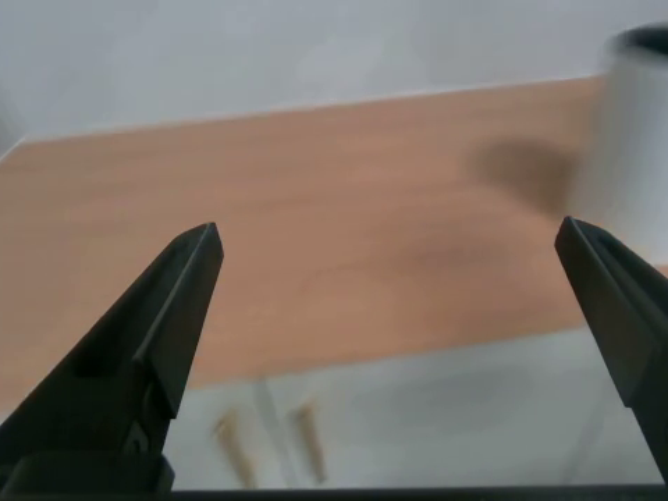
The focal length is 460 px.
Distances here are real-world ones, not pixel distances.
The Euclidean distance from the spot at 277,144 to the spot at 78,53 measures 14.5 in.
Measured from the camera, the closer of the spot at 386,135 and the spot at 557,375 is the spot at 557,375.
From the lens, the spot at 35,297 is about 18.9 in away.
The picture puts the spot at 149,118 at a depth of 33.4 in.
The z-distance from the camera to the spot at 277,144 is 28.9 in.
